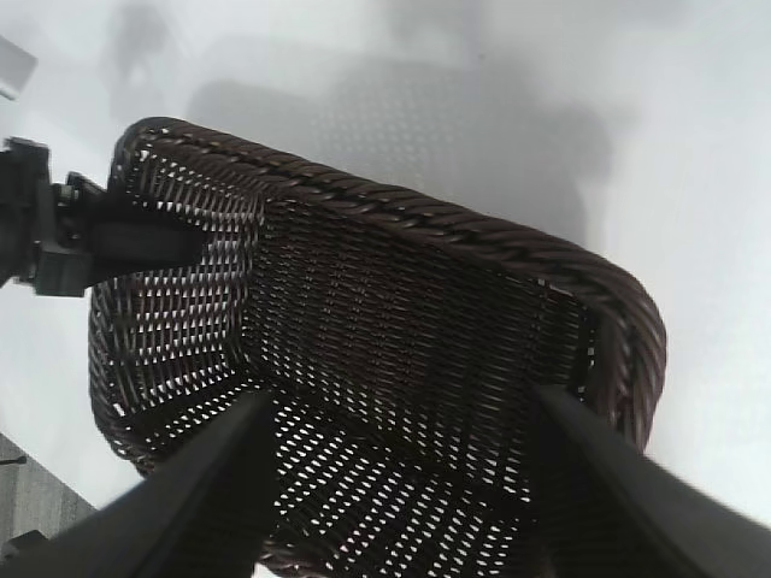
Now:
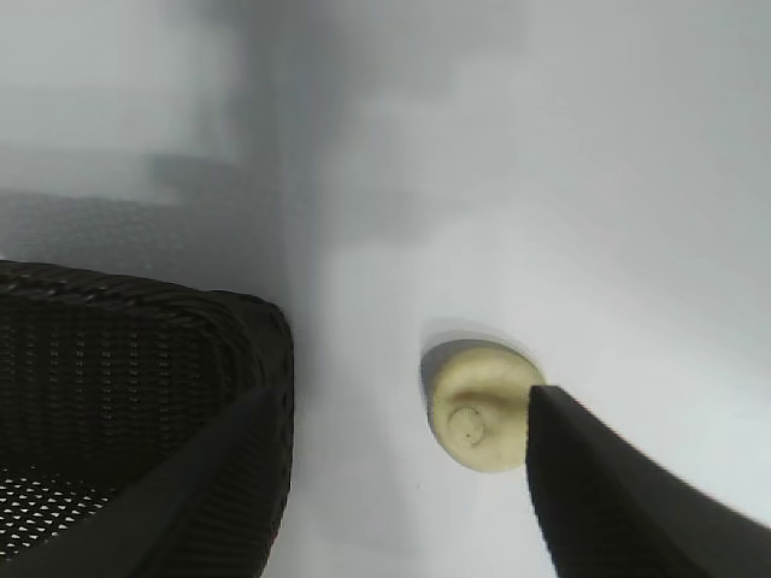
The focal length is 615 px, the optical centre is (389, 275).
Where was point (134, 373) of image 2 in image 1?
[433, 331]
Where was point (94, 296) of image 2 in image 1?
[506, 253]
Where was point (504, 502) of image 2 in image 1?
out of view
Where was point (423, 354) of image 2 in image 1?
out of view
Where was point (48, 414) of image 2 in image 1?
[332, 349]
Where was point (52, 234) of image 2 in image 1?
[376, 166]
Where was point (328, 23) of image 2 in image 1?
out of view
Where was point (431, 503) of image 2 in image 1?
out of view
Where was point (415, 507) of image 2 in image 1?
out of view
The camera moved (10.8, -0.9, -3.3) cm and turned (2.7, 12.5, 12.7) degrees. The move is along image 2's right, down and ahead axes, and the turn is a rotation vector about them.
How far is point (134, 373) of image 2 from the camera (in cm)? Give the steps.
Match in image 1: (433, 331)
Lens distortion: small
Corrected for the turn = (433, 331) rotated by (-2.7, -12.5, -12.7) degrees = (314, 364)
Disparity in x = 314 − 134 = 180 px
Pixels from centre = 314 − 389 = -75 px
Depth = (focal length × move right − pixels from centre × move ahead) ÷ disparity = (615 × 10.8 − (-75) × (-3.3)) ÷ 180 = (6642 − 247.5) ÷ 180 = 6394.5 ÷ 180 = 35.5 cm
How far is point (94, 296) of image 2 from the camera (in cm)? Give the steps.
Match in image 1: (506, 253)
Lens distortion: small
Corrected for the turn = (506, 253) rotated by (-2.7, -12.5, -12.7) degrees = (367, 272)
Disparity in x = 367 − 94 = 273 px
Pixels from centre = 367 − 389 = -22 px
Depth = (focal length × move right − pixels from centre × move ahead) ÷ disparity = (615 × 10.8 − (-22) × (-3.3)) ÷ 273 = (6642 − 72.6) ÷ 273 = 6569.4 ÷ 273 = 24.1 cm
